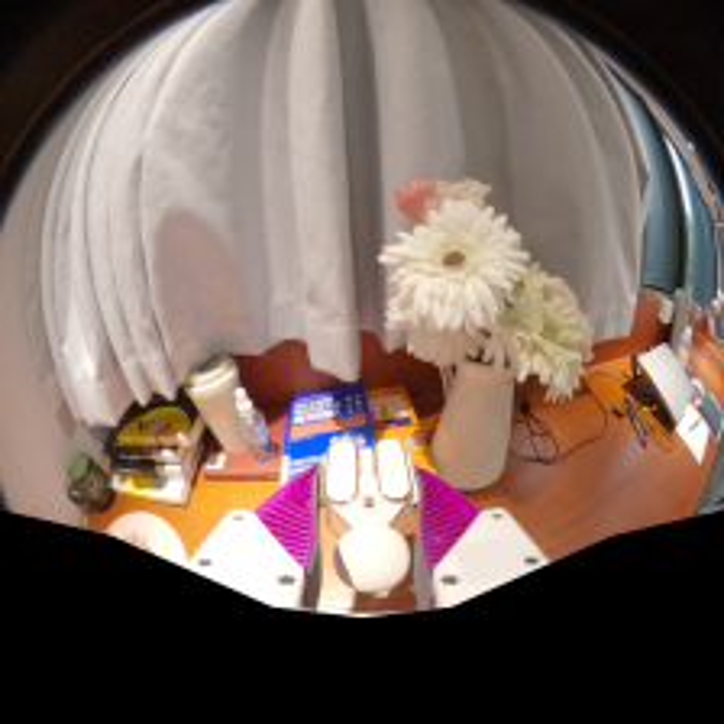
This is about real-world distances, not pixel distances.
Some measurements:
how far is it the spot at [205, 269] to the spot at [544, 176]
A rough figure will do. 51 centimetres
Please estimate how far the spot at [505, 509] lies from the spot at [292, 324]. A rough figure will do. 43 centimetres
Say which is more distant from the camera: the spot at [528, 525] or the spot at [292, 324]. the spot at [292, 324]
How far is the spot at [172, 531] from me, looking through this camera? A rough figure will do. 31 centimetres
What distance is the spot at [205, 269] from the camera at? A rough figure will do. 30 centimetres
